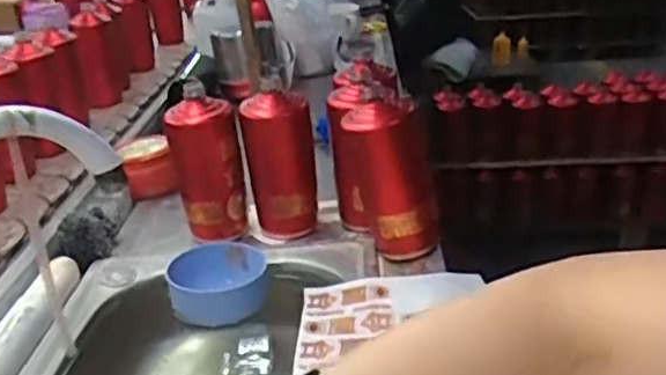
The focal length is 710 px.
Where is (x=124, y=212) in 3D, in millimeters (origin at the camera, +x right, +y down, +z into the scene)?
(-288, 34, 982)

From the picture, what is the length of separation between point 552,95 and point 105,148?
177.5 cm

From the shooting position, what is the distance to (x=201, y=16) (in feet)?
5.559

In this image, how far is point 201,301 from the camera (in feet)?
2.490

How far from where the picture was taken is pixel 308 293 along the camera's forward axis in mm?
759

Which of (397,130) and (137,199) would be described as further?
(137,199)

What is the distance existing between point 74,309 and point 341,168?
354 millimetres

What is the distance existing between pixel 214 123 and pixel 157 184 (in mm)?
215

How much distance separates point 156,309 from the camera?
2.700 feet

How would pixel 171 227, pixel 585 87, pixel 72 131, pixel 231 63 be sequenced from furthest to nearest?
1. pixel 585 87
2. pixel 231 63
3. pixel 171 227
4. pixel 72 131

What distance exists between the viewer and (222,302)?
0.759 m

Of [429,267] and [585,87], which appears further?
[585,87]

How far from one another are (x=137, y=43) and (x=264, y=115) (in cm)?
95.5

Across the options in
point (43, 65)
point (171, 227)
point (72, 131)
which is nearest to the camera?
point (72, 131)

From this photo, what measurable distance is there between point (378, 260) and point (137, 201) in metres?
0.415

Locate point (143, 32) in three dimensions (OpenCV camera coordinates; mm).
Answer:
(-460, -375, 1739)

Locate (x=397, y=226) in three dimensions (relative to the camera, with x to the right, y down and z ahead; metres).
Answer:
(0.071, 0.043, 0.783)

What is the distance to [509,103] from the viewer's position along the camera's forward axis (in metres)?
2.143

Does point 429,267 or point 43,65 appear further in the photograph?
point 43,65

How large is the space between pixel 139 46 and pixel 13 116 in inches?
49.71

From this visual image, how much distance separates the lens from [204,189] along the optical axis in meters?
0.865

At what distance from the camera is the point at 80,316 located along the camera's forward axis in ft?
2.700

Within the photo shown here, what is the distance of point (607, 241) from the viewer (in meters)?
2.511
